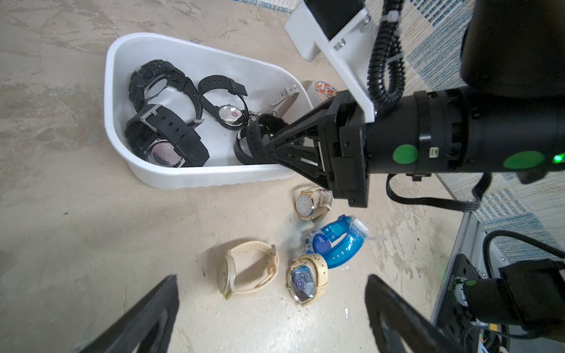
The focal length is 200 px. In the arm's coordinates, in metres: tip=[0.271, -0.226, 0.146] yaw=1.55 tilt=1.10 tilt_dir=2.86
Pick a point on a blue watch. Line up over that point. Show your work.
Blue watch: at (354, 232)
Spot straight below the gripper: (219, 293)
Gap right in the image ≈ 0.124 m
Gap up in the image ≈ 0.054 m
Image right, in the arm's axes = (cos(yaw), sin(yaw)) = (cos(1.55), sin(1.55)) = (0.021, 1.000)
Image up, in the arm's axes = (-sin(yaw), cos(yaw)) = (-1.000, 0.021)
Move = gap right × image right + gap up × image up = 0.124 × (0.021, 1.000) + 0.054 × (-1.000, 0.021) = (-0.051, 0.125) m
Goal = tip + move = (0.271, -0.226) + (-0.051, 0.125) = (0.220, -0.101) m
Length of the move = √((-0.051)² + 0.125²) = 0.135 m
Lined up to begin with (within 0.02 m)? 0.135 ≥ 0.02, so no
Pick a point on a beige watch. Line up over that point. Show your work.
Beige watch: at (226, 271)
Spot straight below the gripper: (219, 293)
Gap right in the image ≈ 0.002 m
Gap up in the image ≈ 0.016 m
Image right, in the arm's axes = (cos(yaw), sin(yaw)) = (cos(1.55), sin(1.55)) = (0.021, 1.000)
Image up, in the arm's axes = (-sin(yaw), cos(yaw)) = (-1.000, 0.021)
Move = gap right × image right + gap up × image up = 0.002 × (0.021, 1.000) + 0.016 × (-1.000, 0.021) = (-0.016, 0.002) m
Goal = tip + move = (0.271, -0.226) + (-0.016, 0.002) = (0.255, -0.224) m
Length of the move = √((-0.016)² + 0.002²) = 0.016 m
Lined up to begin with (within 0.02 m)? 0.016 < 0.02, so yes
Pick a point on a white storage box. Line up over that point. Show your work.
White storage box: at (138, 48)
Spot straight below the gripper: (219, 293)
Gap right in the image ≈ -0.124 m
Gap up in the image ≈ 0.204 m
Image right, in the arm's axes = (cos(yaw), sin(yaw)) = (cos(1.55), sin(1.55)) = (0.021, 1.000)
Image up, in the arm's axes = (-sin(yaw), cos(yaw)) = (-1.000, 0.021)
Move = gap right × image right + gap up × image up = -0.124 × (0.021, 1.000) + 0.204 × (-1.000, 0.021) = (-0.207, -0.120) m
Goal = tip + move = (0.271, -0.226) + (-0.207, -0.120) = (0.064, -0.346) m
Length of the move = √((-0.207)² + (-0.120)²) = 0.239 m
Lined up to begin with (within 0.02 m)? 0.239 ≥ 0.02, so no
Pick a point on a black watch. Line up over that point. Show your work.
Black watch: at (230, 116)
Spot straight below the gripper: (219, 293)
Gap right in the image ≈ -0.012 m (as if seen from straight overhead; perspective puts the point's pixel right of the landing spot)
Gap up in the image ≈ 0.209 m
Image right, in the arm's axes = (cos(yaw), sin(yaw)) = (cos(1.55), sin(1.55)) = (0.021, 1.000)
Image up, in the arm's axes = (-sin(yaw), cos(yaw)) = (-1.000, 0.021)
Move = gap right × image right + gap up × image up = -0.012 × (0.021, 1.000) + 0.209 × (-1.000, 0.021) = (-0.209, -0.008) m
Goal = tip + move = (0.271, -0.226) + (-0.209, -0.008) = (0.062, -0.234) m
Length of the move = √((-0.209)² + (-0.008)²) = 0.209 m
Lined up to begin with (within 0.02 m)? 0.209 ≥ 0.02, so no
